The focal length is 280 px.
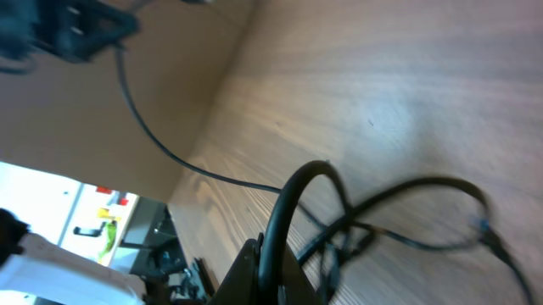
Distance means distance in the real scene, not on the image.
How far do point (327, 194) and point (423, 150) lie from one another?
0.475ft

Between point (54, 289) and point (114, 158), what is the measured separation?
1.887 ft

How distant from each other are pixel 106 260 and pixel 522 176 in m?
2.350

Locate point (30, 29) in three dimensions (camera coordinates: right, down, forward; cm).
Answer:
(-23.5, -12.1, 26.9)

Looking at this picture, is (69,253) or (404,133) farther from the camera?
(69,253)

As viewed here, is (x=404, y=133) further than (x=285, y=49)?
No

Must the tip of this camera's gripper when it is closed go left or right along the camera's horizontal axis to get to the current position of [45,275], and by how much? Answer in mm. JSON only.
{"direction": "left", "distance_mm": 292}

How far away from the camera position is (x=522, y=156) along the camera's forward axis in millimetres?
241

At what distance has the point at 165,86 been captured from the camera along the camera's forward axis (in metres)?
0.874

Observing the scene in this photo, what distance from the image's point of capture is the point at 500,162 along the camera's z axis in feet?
0.830

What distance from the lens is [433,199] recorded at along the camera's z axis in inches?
11.38

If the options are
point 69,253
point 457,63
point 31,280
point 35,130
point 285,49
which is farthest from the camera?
point 35,130

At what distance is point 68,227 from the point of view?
2166 millimetres

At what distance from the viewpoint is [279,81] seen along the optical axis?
624 mm

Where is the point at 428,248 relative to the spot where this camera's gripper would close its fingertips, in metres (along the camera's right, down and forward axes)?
(0.163, 0.064, 0.183)

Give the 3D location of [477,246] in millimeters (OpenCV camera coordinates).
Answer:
(189, 86, 247)

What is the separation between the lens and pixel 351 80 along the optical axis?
0.441m

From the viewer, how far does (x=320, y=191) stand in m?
0.421

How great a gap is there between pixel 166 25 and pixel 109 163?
0.464 m

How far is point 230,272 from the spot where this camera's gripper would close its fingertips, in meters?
0.028

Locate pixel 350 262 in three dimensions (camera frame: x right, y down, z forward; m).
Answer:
(0.103, 0.138, 0.343)

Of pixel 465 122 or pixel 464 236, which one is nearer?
pixel 464 236

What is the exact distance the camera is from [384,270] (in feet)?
1.005

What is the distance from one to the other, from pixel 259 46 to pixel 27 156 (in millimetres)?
732

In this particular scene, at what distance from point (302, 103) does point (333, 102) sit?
80mm

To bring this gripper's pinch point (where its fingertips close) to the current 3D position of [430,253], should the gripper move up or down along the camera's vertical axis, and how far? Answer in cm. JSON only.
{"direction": "down", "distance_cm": 6.8}

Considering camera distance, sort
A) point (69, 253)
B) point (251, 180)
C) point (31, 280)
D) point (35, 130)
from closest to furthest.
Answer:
1. point (31, 280)
2. point (69, 253)
3. point (251, 180)
4. point (35, 130)
